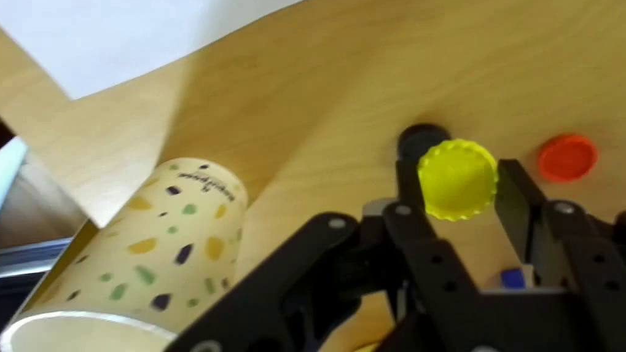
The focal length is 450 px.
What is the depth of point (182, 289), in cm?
20.1
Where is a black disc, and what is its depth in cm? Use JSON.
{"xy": [419, 140], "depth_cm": 23.9}
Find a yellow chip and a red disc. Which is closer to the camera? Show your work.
Yellow chip: pixel (457, 179), depth ≈ 16.6 cm
Red disc: pixel (567, 158), depth ≈ 24.7 cm
Comparison: 16.6 < 24.7
Closer: yellow chip
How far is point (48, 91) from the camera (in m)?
0.238
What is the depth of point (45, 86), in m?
0.236
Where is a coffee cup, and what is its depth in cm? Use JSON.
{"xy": [161, 241], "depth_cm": 21.2}
